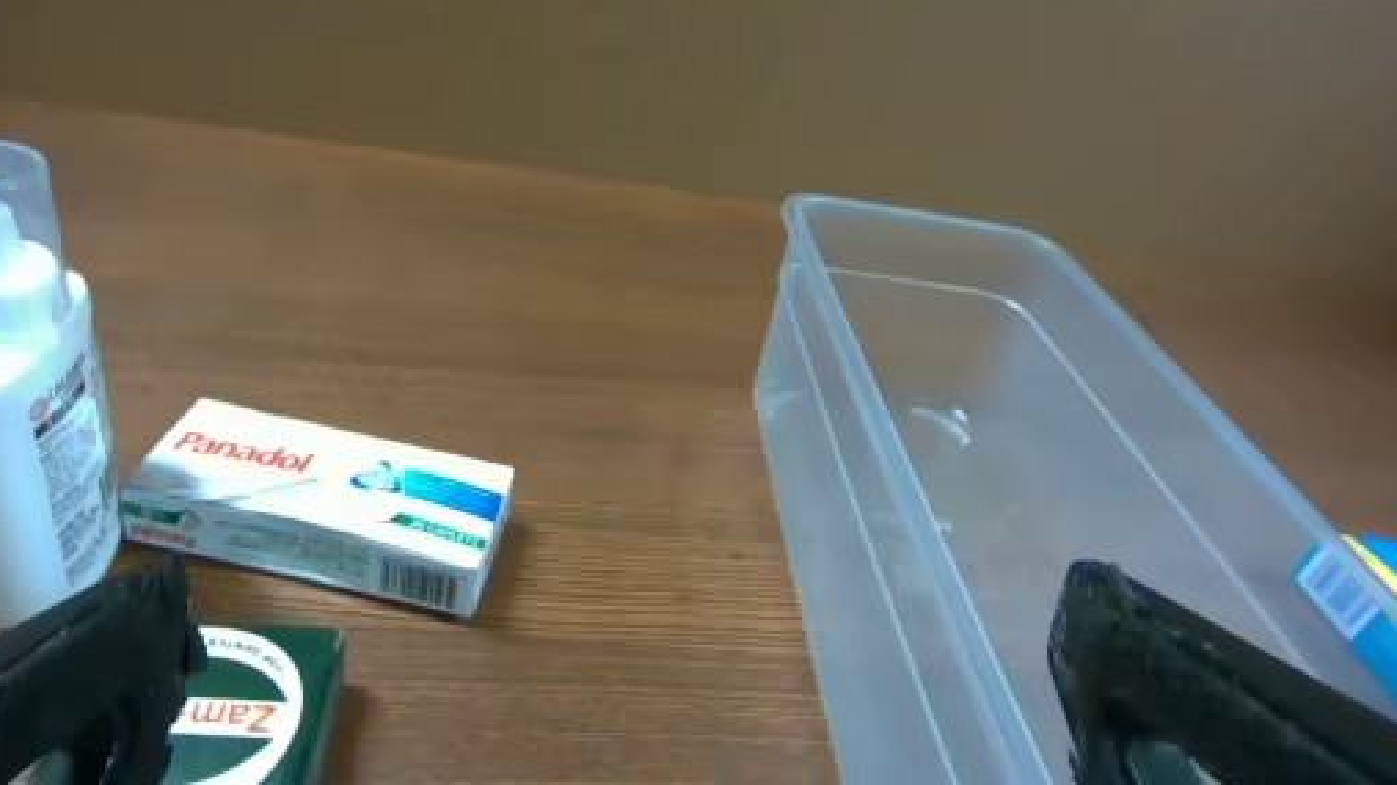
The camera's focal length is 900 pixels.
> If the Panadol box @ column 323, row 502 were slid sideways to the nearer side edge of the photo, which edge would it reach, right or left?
left
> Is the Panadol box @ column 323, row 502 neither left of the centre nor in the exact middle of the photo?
no
